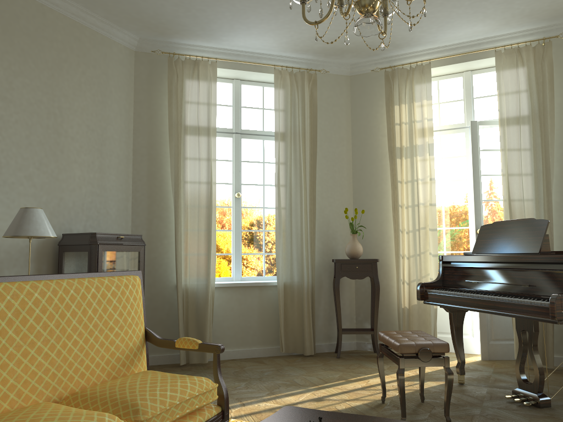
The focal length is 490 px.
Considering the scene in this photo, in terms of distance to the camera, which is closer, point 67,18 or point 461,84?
point 67,18

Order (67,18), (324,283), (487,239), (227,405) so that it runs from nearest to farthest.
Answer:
(227,405)
(487,239)
(67,18)
(324,283)

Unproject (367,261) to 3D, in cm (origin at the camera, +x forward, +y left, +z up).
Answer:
(561, -99, -59)

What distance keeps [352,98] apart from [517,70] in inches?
76.0

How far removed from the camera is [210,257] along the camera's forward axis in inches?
208

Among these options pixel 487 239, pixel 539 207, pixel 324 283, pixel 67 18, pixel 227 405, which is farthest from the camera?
pixel 324 283

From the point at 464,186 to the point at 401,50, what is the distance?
1809 millimetres

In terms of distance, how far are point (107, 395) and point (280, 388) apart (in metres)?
2.43

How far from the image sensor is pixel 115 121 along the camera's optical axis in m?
5.20

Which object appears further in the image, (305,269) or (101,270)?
(305,269)

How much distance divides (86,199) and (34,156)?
66 centimetres

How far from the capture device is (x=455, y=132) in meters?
5.98

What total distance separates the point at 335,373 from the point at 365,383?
1.48 ft

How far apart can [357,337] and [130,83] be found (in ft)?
13.2

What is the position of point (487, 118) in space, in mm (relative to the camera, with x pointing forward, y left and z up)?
(5842, -2467, 1110)

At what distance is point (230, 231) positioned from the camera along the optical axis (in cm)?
599

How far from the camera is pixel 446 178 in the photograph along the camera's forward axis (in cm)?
600

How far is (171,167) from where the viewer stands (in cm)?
537

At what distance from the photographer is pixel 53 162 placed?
177 inches

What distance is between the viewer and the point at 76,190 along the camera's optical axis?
4709 mm

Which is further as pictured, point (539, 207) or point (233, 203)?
point (233, 203)

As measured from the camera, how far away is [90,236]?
167 inches

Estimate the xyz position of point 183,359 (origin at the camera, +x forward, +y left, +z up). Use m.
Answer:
(5.16, 1.04, -1.57)
